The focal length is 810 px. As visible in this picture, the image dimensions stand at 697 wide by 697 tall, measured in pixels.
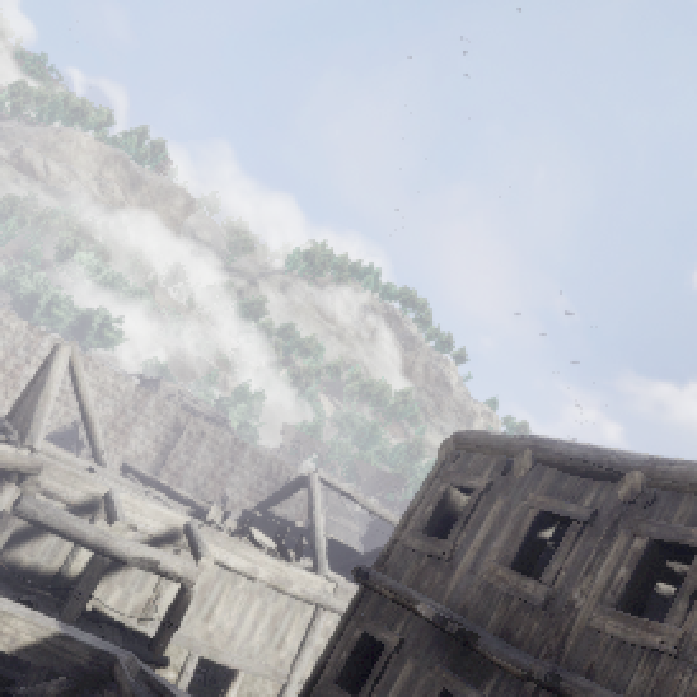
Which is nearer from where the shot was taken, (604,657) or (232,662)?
(604,657)

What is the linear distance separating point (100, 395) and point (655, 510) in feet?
101

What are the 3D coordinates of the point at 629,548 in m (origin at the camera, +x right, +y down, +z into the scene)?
(3.35, 2.42, 9.26)

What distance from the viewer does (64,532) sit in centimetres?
1862

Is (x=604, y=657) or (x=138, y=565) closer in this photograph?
(x=604, y=657)

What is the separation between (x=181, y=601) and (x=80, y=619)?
2437 millimetres

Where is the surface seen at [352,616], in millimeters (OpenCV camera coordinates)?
(74, 4528, 12994)

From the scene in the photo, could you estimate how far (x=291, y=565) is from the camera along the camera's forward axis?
2336 cm

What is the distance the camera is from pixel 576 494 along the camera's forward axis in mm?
10648

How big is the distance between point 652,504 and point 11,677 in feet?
27.1

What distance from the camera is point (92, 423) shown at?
88.1ft

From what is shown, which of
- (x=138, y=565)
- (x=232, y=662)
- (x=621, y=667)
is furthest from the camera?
(x=232, y=662)

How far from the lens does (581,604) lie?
9.32m

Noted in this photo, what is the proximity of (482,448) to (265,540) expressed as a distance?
40.1 ft

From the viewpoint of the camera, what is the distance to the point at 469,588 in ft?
36.6

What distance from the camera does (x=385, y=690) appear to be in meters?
11.2

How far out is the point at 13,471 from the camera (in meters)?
18.6

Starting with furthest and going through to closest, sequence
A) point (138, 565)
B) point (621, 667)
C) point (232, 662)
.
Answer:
point (232, 662)
point (138, 565)
point (621, 667)

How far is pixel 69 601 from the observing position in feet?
61.1

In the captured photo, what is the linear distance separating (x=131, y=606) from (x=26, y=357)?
17278mm

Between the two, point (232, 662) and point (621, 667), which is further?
point (232, 662)

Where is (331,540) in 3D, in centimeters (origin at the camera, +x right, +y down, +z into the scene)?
(-62, 790, 3182)

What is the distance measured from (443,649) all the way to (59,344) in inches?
712
